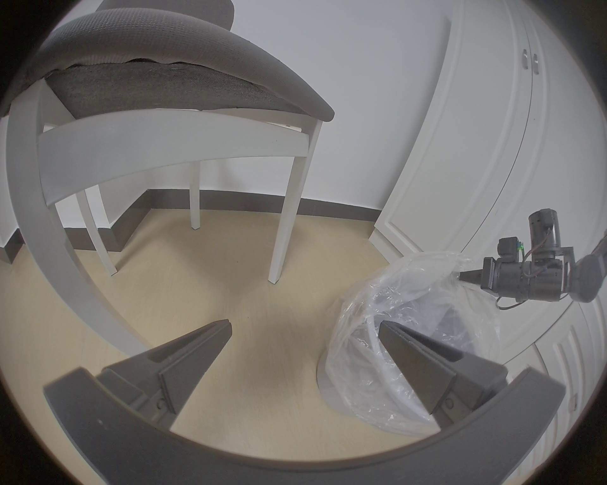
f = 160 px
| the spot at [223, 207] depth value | 69.3 cm. |
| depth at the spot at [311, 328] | 38.8 cm. |
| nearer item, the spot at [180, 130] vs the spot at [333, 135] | The spot at [180, 130]. |
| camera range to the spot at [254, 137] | 14.6 cm. |
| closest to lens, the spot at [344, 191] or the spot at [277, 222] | The spot at [277, 222]. |
